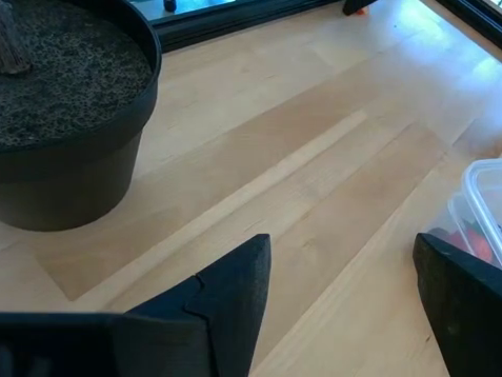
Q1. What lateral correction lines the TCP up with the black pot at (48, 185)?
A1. Left by 12.2 centimetres

